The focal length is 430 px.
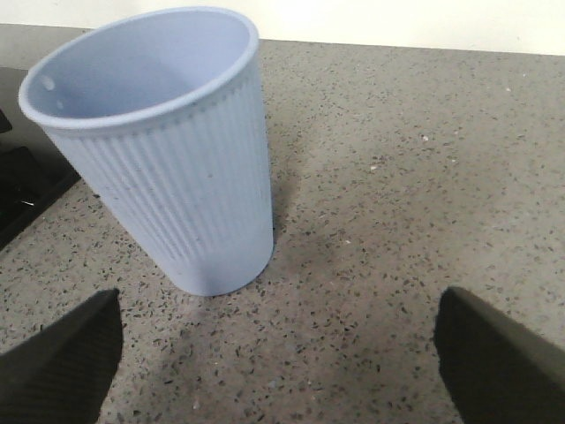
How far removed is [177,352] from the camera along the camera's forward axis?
7.32 inches

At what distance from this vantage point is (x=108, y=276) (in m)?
0.224

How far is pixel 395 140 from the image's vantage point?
0.882 feet

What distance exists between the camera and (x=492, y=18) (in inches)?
12.35

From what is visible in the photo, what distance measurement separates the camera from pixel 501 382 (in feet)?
0.264

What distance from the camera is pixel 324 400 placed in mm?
163

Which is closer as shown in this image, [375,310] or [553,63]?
[375,310]

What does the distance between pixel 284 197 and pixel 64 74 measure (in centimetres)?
12.5

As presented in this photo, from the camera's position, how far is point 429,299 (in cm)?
18.7

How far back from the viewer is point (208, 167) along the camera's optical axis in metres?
0.142

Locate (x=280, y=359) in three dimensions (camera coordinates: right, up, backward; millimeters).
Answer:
(-2, -64, -177)

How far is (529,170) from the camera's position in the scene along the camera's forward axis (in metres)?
0.233

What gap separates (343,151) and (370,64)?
0.360 ft

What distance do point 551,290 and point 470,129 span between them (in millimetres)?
117

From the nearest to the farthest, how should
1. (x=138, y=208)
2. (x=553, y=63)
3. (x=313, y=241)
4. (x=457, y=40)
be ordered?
(x=138, y=208) → (x=313, y=241) → (x=553, y=63) → (x=457, y=40)

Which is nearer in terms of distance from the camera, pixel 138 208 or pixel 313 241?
pixel 138 208

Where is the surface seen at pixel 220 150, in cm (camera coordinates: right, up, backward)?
(-2.1, 1.7, -14.1)

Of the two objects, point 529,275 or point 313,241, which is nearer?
point 529,275

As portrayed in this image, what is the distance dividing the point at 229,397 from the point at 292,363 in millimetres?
27

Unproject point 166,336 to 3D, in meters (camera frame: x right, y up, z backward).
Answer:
(-0.053, -0.059, -0.192)

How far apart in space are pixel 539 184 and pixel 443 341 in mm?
160

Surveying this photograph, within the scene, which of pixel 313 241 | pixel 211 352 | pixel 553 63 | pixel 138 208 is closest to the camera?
pixel 138 208

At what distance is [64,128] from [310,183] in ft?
0.494
